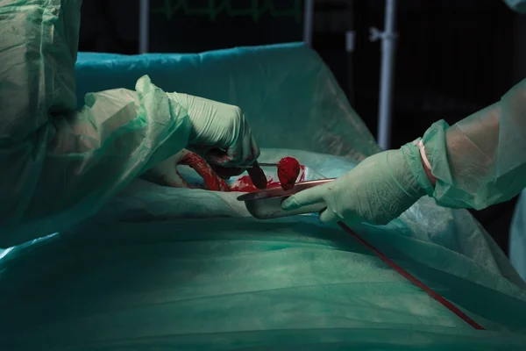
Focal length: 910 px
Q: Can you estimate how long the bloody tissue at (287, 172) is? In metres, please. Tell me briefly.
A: Estimated 0.04 meters.
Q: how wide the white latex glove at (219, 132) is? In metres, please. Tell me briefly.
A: Just about 0.08 meters.
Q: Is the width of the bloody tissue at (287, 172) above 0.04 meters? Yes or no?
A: no
